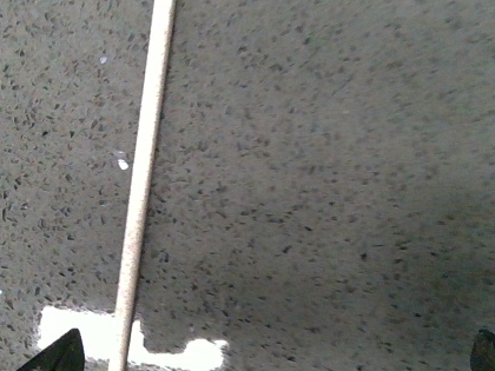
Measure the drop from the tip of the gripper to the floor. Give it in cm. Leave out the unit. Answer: 7.5
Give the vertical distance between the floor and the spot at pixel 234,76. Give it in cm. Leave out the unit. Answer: 0.0
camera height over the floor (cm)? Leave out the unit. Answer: 17.5
